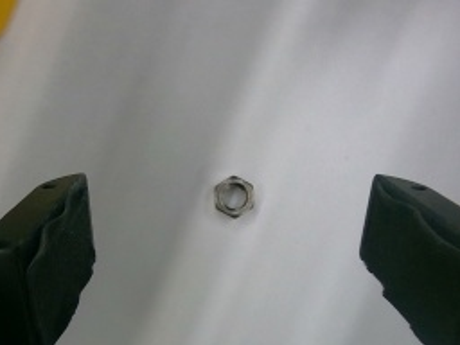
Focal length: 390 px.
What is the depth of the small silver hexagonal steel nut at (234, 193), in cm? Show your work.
Physical span ≈ 2.3 cm
Edges: (234, 176), (234, 218)
Apparent span = 218 − 176 = 42 px
Distance from the camera = focal length × physical span / apparent span = 390 × 2.3 / 42 = 21.4 cm
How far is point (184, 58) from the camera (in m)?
0.22
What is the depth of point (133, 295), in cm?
22.1
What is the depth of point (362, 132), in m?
0.22
